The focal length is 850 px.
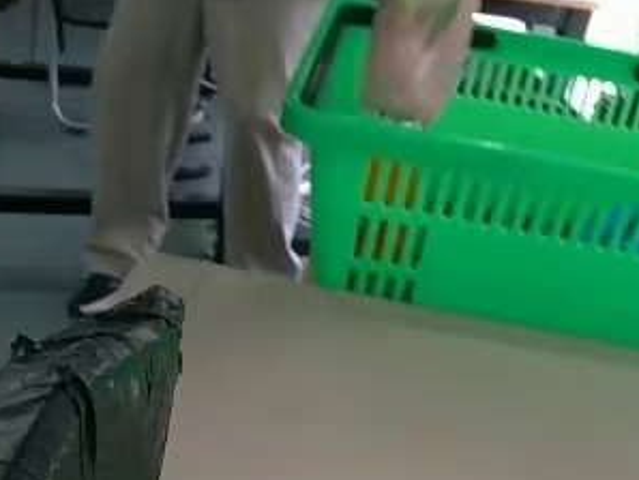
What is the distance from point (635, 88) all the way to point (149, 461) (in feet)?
2.29

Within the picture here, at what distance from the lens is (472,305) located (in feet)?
1.67

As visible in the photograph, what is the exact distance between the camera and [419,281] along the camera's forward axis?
50.9 cm

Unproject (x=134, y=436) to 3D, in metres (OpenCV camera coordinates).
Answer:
(-0.018, 0.019, 0.085)

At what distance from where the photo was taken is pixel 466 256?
0.49 meters

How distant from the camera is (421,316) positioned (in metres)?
0.52

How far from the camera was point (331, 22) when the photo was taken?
585mm

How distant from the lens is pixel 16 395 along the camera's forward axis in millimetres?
74

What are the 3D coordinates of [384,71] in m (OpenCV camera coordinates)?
(0.041, -0.104, 0.526)

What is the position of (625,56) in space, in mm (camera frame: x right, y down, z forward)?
(257, -154, 700)

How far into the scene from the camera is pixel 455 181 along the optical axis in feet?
1.52

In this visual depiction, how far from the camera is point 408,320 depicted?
0.51m

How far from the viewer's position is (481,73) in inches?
28.48
